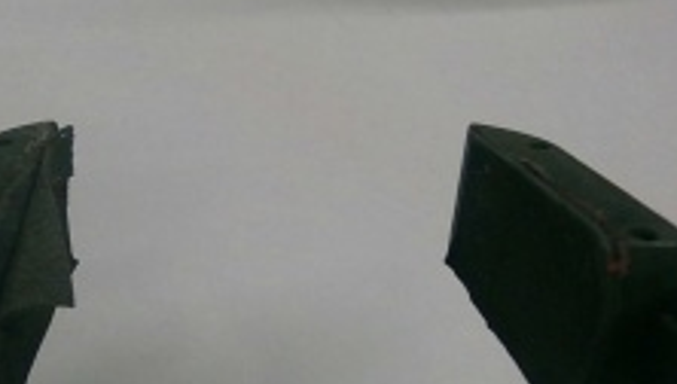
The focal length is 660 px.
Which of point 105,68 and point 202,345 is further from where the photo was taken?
point 105,68

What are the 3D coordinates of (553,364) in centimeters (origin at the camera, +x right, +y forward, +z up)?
(2.8, 9.3, -2.3)

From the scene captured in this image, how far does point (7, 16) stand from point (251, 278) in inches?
5.06

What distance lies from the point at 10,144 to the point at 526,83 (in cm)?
23.2

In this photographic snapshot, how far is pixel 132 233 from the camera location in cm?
16.9

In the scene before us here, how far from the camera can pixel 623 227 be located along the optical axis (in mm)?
85

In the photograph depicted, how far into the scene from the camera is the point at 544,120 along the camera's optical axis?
272 mm

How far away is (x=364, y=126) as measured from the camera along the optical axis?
0.233 metres

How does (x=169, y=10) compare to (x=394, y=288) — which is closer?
(x=394, y=288)

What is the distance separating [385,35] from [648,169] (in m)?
0.112

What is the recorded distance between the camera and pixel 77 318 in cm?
14.8

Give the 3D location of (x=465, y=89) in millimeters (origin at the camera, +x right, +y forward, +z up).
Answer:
(47, 269, 39)

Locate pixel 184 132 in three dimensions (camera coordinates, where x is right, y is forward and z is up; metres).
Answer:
(-0.048, 0.202, 0.019)

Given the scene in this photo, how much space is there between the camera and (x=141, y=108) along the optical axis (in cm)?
20.3

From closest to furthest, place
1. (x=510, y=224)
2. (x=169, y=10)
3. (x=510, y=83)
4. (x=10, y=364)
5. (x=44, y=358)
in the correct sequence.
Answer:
(x=10, y=364) → (x=510, y=224) → (x=44, y=358) → (x=169, y=10) → (x=510, y=83)

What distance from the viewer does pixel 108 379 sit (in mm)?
140

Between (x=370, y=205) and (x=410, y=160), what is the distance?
3.0 centimetres

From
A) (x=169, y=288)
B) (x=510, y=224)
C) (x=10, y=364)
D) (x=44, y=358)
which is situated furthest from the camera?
(x=169, y=288)

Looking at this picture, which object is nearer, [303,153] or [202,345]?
[202,345]

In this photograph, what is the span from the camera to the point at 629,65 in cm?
32.6

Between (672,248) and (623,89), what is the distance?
0.247 metres

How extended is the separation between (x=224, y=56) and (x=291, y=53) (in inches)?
1.07

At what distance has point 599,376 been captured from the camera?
0.284 ft
